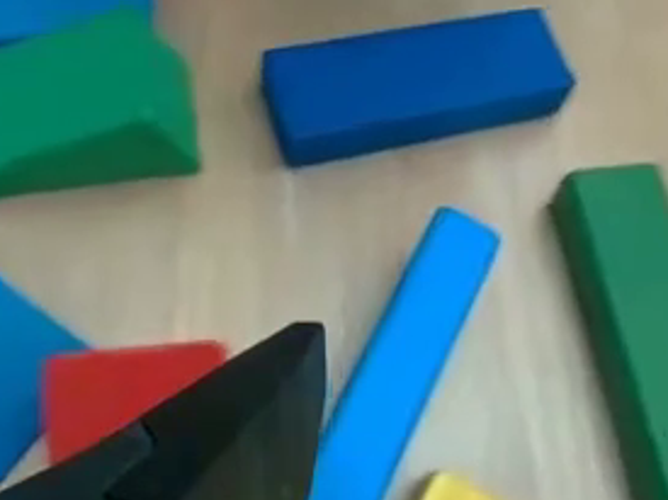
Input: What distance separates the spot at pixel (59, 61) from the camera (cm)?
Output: That's 16.7 cm.
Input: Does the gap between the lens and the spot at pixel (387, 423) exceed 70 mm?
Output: Yep
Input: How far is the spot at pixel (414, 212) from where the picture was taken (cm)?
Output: About 18.0 cm from the camera.
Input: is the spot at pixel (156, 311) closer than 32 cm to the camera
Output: Yep
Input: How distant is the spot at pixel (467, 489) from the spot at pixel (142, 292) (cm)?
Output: That's roughly 7.6 cm.
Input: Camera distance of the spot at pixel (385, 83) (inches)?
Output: 7.0 in, roughly.
